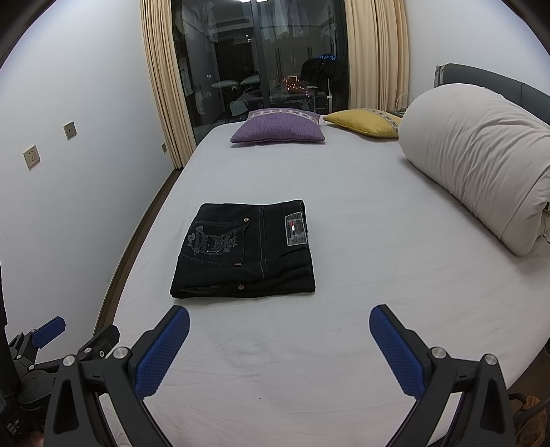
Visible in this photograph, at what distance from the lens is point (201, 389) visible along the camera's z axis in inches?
9.61

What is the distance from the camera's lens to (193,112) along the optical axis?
267.2cm

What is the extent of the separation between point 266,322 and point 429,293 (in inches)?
12.16

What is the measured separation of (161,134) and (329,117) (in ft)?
6.546

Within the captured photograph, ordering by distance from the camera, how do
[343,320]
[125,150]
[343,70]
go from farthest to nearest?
[343,70] → [125,150] → [343,320]

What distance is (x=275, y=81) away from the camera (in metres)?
2.652

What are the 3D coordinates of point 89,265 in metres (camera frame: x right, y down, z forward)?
(-1.192, 0.235, 1.021)

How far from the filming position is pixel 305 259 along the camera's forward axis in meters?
0.382

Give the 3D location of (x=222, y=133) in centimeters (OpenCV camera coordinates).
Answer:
(-32.5, -56.3, 126.4)

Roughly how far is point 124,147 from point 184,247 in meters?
1.732

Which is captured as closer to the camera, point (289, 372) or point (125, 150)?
point (289, 372)

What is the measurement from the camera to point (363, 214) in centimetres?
52.9

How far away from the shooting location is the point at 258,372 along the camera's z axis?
0.873ft

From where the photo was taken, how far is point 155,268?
43.9cm

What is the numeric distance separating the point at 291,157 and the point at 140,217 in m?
1.617

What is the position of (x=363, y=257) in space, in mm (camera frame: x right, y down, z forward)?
(180, 66, 419)

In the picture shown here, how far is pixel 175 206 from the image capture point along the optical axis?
24.90 inches

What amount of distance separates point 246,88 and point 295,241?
3.150 meters

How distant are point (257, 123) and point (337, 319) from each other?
96.5cm

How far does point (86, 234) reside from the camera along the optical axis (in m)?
1.036

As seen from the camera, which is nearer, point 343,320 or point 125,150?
point 343,320

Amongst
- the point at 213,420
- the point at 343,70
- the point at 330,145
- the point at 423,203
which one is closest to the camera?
the point at 213,420
